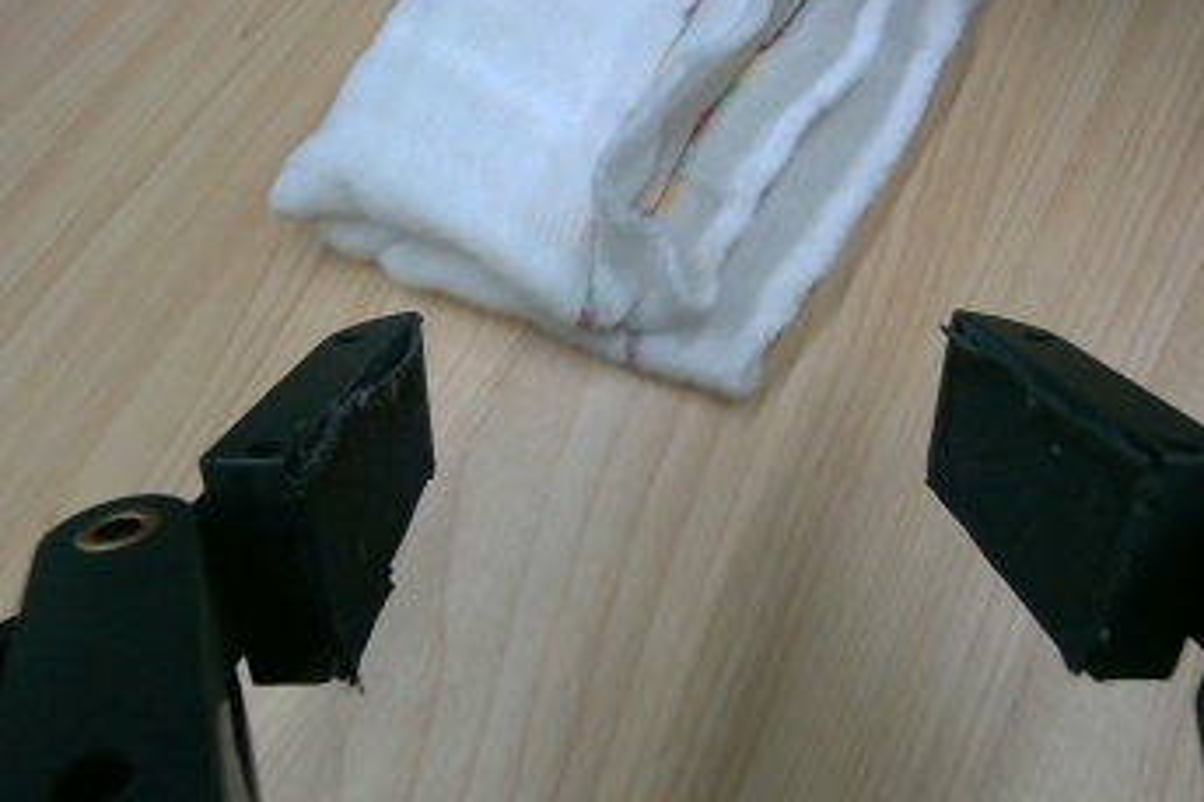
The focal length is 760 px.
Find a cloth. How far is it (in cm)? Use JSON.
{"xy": [607, 145], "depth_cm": 17.7}
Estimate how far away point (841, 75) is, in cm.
18.2
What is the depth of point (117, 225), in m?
0.233
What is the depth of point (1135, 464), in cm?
6.8
